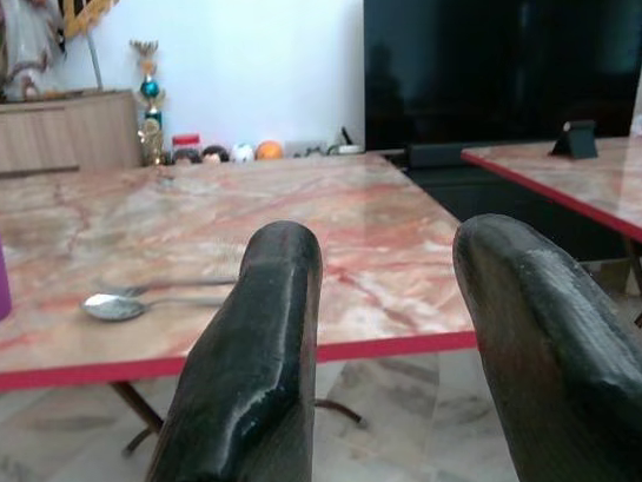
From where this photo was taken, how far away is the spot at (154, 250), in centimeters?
59.4
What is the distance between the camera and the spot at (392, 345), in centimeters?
38.8
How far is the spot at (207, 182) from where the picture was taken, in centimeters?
97.7
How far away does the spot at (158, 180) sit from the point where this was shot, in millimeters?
1005
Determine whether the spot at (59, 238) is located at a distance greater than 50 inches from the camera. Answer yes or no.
No
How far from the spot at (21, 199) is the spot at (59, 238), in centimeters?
32.3
